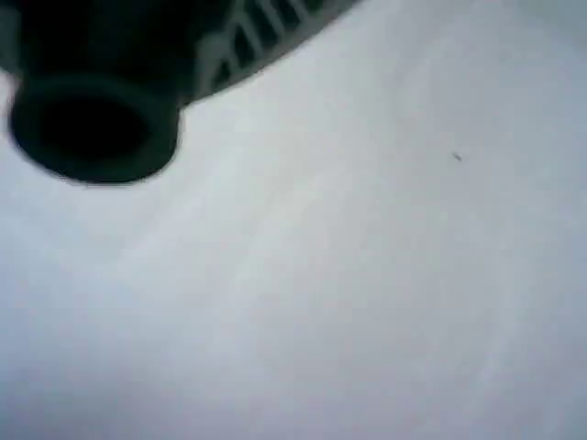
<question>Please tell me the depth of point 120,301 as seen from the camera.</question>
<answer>227 mm</answer>
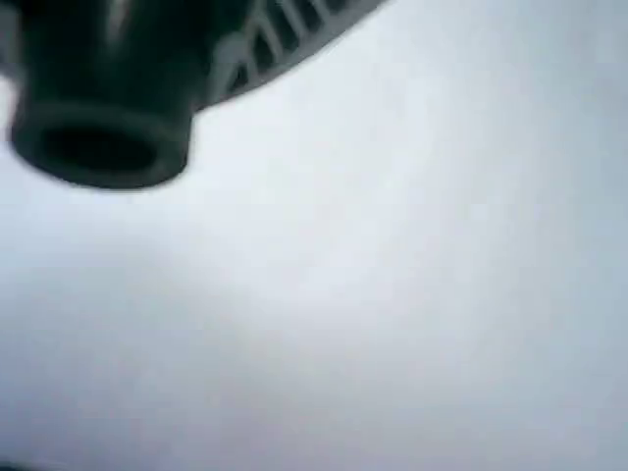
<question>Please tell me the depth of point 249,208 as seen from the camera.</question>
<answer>171 mm</answer>
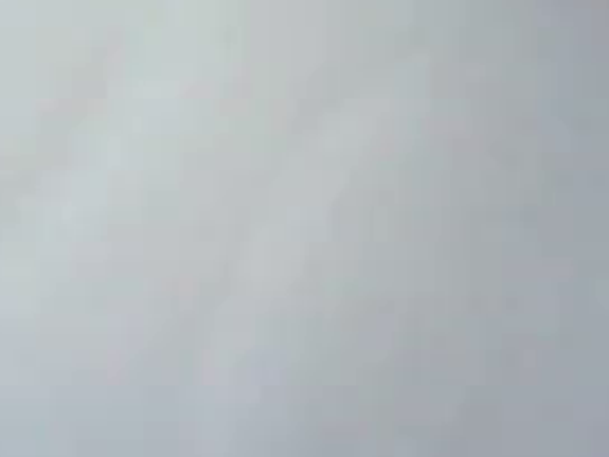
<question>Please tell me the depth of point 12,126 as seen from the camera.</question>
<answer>200 mm</answer>
